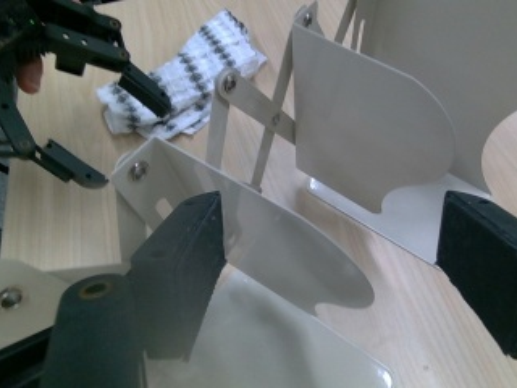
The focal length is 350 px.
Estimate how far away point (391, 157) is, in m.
0.207
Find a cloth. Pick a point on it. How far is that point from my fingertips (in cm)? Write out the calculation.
Where the fingertips would meet: at (327, 214), depth: about 11.2 cm
Cloth: at (218, 49), depth: about 34.5 cm
Forward = object depth - fingertip depth = 34.5 - 11.2 = 23.3 cm
Right of the fingertips: about -8.9 cm
Down from the fingertips: about -14.9 cm
Straight-line distance = sqrt(forward^2 + right^2 + down^2) = sqrt(23.3^2 + (-8.9)^2 + (-14.9)^2) = 29.1 cm
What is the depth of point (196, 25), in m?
0.420
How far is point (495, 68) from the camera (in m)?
0.216
